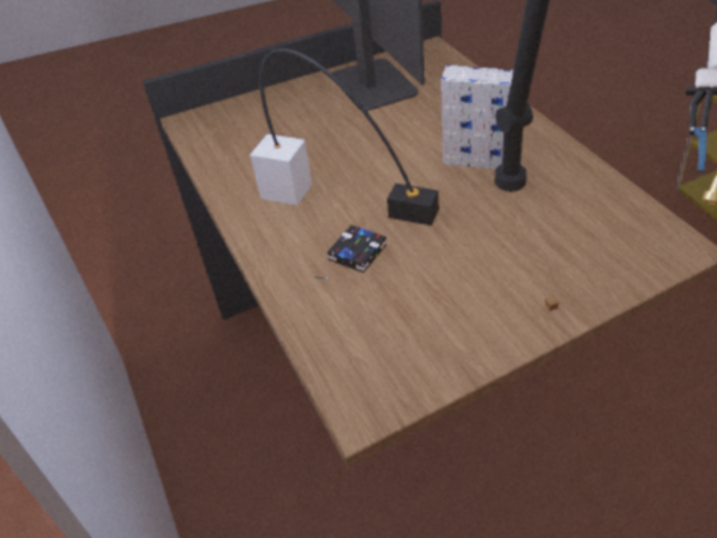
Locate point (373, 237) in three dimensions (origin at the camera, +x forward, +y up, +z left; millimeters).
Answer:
(1381, 63, -30)

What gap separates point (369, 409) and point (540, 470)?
35.30 inches

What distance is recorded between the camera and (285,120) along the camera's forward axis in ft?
5.75

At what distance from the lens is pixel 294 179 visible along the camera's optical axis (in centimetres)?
147.1

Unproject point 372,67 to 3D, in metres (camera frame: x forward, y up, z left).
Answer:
(1.769, 0.512, -0.034)

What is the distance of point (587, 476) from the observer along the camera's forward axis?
5.952 feet

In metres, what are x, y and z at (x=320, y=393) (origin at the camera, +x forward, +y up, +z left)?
(1.166, -0.198, 0.059)

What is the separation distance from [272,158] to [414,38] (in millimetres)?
401

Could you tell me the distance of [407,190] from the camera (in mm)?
1425

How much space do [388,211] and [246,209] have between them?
1.007 feet

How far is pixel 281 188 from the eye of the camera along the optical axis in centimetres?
149.2

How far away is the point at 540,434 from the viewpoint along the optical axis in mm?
1916

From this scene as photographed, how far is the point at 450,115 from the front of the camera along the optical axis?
57.93 inches

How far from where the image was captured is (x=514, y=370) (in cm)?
115.7

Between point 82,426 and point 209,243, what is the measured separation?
3.374 feet

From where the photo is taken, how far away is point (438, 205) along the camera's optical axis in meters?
1.44
